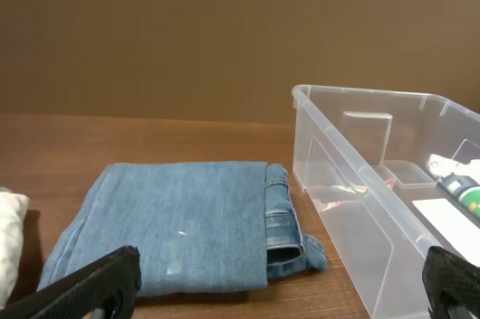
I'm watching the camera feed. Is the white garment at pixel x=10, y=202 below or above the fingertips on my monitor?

Above

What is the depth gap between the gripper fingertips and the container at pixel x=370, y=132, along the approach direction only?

Roughly 39.0 cm

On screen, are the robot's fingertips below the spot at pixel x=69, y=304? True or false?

False

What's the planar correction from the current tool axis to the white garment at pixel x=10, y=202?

27.9 cm to the left, 10.0 cm down

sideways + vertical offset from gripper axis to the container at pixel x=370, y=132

14.4 cm to the right, 10.7 cm down

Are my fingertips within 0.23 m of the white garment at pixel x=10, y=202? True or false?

False

